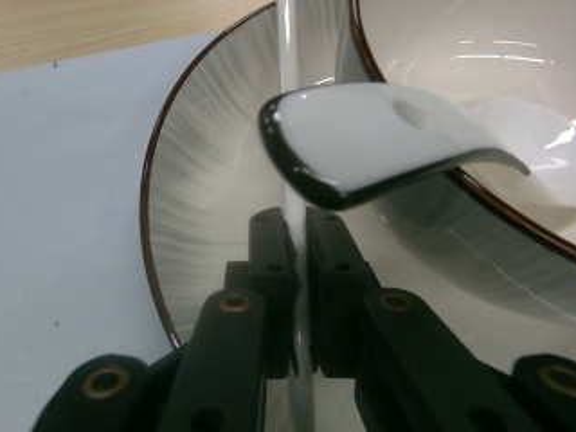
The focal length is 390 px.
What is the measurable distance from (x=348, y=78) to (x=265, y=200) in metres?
0.06

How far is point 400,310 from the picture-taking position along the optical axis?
68 millimetres

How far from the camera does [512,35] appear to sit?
127 millimetres

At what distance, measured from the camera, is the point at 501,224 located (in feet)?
0.21

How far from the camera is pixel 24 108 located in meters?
0.15

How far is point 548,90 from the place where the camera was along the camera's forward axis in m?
0.13

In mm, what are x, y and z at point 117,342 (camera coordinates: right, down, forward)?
(-53, 39, 116)

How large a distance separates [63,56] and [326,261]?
0.19 metres

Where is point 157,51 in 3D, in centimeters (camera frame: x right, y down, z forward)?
(-5.8, -7.2, 16.7)

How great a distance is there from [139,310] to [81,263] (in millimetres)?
26

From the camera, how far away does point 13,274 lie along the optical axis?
0.397 feet

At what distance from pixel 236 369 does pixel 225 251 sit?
0.07m

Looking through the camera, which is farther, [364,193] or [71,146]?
[71,146]

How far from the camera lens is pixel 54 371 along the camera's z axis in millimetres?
110

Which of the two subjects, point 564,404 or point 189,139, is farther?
point 189,139

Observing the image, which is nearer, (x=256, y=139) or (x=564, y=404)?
(x=564, y=404)

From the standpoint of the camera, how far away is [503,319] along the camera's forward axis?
127mm
